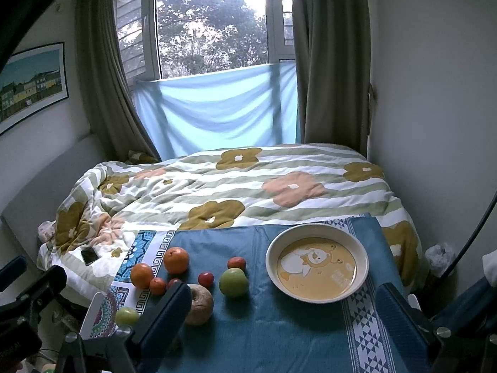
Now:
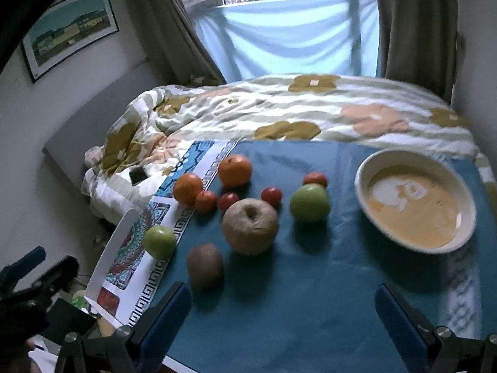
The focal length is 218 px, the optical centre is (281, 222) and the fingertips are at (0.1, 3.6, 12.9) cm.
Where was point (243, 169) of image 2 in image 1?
[182, 260]
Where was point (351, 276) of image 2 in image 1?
[272, 329]
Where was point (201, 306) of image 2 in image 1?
[169, 365]
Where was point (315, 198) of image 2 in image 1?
[237, 279]
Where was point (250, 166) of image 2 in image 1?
[188, 256]
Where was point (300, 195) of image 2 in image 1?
[226, 277]
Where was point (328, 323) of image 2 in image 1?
[261, 364]
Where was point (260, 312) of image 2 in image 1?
[211, 363]
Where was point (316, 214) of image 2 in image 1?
[238, 290]
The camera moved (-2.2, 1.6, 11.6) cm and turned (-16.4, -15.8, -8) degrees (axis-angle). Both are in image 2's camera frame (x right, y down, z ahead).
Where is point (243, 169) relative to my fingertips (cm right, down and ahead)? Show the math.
Same point in image 1: (182, 260)
Lens distortion: too large to triangulate
Depth by eye ≈ 34.2 cm
Right of the camera ≈ -6.2 cm
Down from the camera ≈ -8.7 cm
Offset = (right, down, depth) - fingertips = (-6.2, -8.7, 34.2) - (0.1, 3.6, 12.9) = (-6.3, -12.3, 21.3) cm
Between the fingers? no
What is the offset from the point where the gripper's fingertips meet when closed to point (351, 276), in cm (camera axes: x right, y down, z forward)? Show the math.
Same point in image 1: (272, 329)
Lens distortion: too large to triangulate
Depth by eye ≈ 25.0 cm
Right of the camera ≈ 8.5 cm
Down from the camera ≈ 6.5 cm
Offset = (right, down, depth) - fingertips = (8.5, 6.5, 25.0) - (0.1, 3.6, 12.9) = (8.4, 2.9, 12.1) cm
Between the fingers? no
